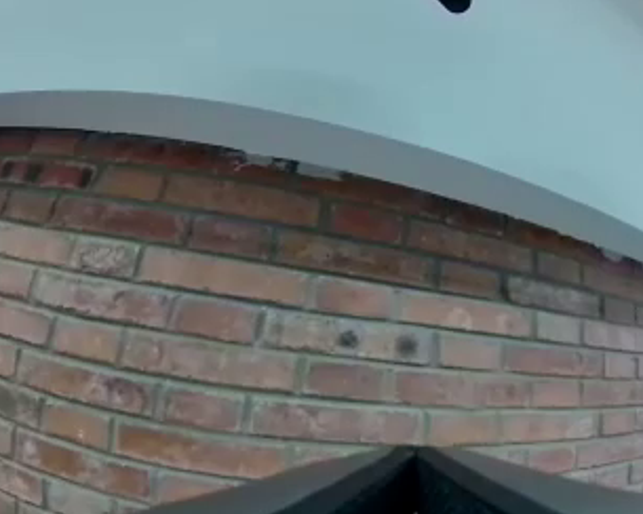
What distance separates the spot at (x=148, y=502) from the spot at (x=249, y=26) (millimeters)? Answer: 624 mm
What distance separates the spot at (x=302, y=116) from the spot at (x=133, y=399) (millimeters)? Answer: 404 mm
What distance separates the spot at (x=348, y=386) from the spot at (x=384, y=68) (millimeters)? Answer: 417 mm
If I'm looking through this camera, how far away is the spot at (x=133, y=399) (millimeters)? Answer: 391 mm
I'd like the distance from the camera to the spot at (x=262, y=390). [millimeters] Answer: 400 mm
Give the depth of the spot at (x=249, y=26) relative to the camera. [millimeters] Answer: 388 mm
